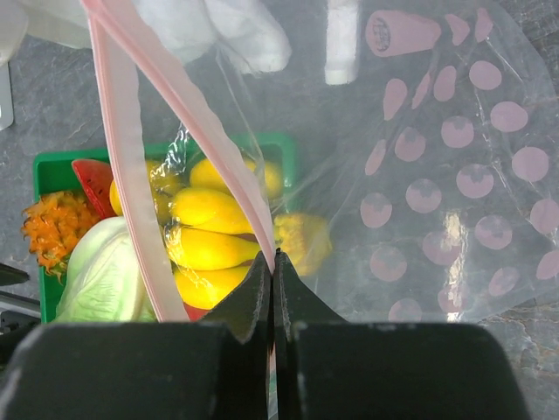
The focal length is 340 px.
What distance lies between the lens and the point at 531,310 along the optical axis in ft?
0.956

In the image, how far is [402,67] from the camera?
0.321m

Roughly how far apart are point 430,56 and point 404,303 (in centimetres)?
23.3

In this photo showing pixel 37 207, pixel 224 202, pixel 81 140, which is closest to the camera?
pixel 224 202

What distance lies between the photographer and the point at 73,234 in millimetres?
393

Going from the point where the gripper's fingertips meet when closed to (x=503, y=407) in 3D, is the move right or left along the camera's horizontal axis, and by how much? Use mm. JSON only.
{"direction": "right", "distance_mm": 21}

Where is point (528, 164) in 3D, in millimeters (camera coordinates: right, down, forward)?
(213, -39, 286)

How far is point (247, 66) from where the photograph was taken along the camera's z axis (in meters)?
0.380

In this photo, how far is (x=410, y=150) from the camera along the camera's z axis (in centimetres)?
32.2

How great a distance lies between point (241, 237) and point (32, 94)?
0.482 metres

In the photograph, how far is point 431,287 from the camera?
1.057 ft

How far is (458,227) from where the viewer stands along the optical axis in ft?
1.018

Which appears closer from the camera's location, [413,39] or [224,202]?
[224,202]

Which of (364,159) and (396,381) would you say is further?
(364,159)

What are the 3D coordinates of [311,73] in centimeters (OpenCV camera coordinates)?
(3.5, -14.3, 35.5)

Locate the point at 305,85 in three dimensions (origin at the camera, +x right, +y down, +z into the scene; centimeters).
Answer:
(2.9, -13.2, 35.9)

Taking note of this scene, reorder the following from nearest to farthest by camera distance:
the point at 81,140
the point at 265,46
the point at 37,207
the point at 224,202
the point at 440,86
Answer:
the point at 224,202 < the point at 440,86 < the point at 265,46 < the point at 37,207 < the point at 81,140

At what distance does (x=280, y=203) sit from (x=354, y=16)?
199 millimetres

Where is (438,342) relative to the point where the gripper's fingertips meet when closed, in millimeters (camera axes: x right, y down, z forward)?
(18, -8, -116)

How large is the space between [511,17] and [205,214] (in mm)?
307

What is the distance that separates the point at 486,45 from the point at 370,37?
10.1 cm

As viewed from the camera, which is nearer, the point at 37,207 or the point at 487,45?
the point at 487,45

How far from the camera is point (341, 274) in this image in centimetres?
35.6

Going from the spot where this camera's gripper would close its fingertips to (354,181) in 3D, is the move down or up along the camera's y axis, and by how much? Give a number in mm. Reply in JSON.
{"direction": "up", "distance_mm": 50}

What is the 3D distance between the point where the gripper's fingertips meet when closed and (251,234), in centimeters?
14.3

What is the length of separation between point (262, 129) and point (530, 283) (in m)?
0.295

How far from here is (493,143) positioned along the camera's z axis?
295 millimetres
